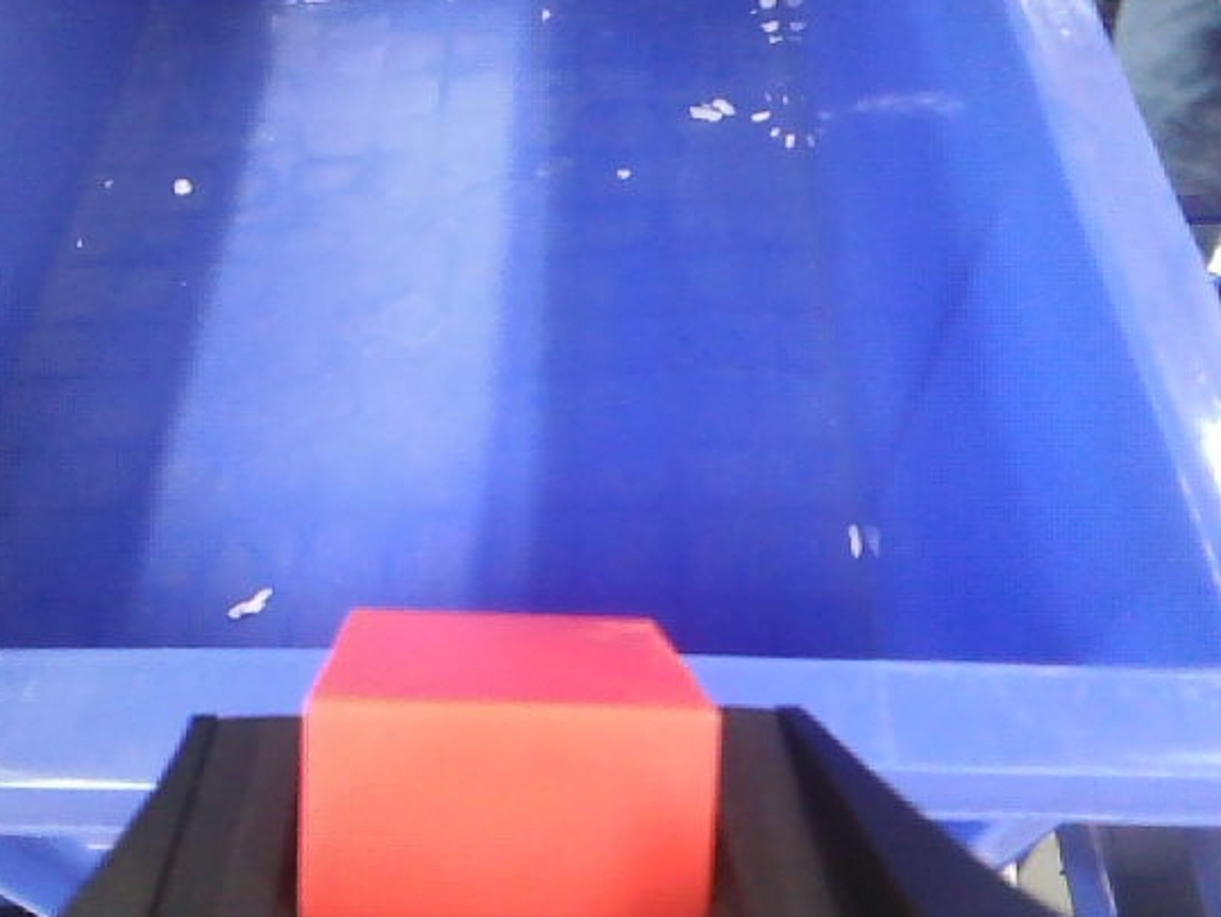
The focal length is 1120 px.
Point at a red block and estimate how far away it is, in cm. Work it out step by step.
Position in the image: (507, 829)
Edge pixels: (300, 837), (710, 850)
Size in pixels = √((710 - 300)² + (850 - 837)²) = 410 px
Physical size ≈ 3.3 cm
Distance from the camera = focal length · physical size / size in pixels = 1120 · 3.3 / 410 = 9.0 cm
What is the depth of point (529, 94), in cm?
51.6
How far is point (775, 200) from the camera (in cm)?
46.3
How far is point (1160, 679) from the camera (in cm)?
15.9
